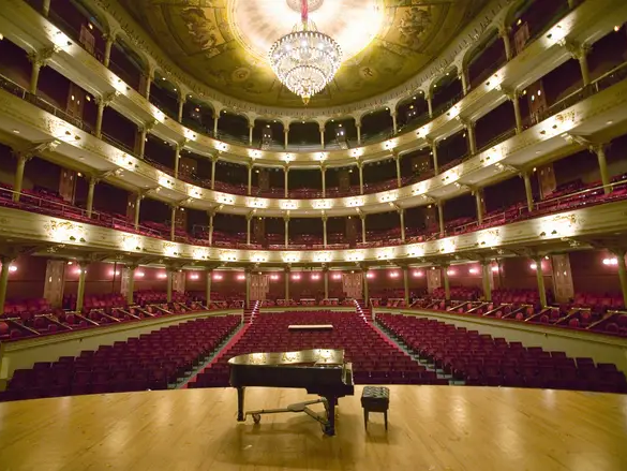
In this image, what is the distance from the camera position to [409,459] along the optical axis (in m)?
3.43

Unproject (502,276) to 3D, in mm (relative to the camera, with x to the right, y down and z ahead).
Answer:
(10074, 2191, 17347)

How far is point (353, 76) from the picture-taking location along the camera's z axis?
65.3ft

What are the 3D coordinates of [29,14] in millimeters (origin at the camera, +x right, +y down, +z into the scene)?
(-9517, -7385, 9978)

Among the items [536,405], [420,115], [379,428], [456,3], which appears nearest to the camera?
[379,428]

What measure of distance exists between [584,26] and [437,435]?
45.7 feet

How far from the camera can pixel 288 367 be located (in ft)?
13.5

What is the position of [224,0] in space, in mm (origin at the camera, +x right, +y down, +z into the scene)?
(-3939, -10308, 13549)

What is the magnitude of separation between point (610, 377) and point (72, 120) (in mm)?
18108

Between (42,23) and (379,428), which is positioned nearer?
(379,428)

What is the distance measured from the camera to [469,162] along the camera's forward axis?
15.4 m

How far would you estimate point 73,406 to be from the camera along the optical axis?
16.0 feet

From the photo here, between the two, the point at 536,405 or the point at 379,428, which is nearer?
the point at 379,428

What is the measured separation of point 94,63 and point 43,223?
24.3 feet

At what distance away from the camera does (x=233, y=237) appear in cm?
2386

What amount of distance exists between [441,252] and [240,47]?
1521cm

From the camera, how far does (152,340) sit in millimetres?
10207

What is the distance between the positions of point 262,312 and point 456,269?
12.6 m

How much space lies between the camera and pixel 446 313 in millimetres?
14688

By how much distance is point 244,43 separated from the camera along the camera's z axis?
53.3 feet

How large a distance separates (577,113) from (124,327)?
17345 mm

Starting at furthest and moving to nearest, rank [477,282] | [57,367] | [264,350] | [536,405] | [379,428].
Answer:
[477,282], [264,350], [57,367], [536,405], [379,428]

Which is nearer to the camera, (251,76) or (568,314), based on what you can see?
(568,314)
